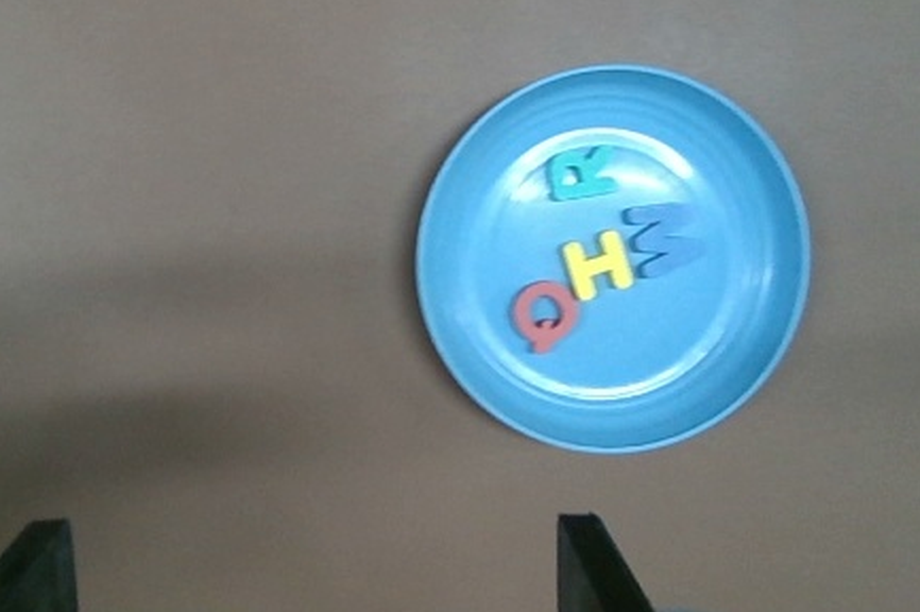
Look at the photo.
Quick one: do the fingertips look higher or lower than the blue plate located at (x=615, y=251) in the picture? lower
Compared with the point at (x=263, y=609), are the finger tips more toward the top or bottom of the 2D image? top
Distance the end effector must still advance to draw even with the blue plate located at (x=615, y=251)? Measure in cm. 26.9
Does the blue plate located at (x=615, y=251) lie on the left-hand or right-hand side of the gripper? right
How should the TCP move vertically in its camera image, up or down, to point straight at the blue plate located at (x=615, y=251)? up
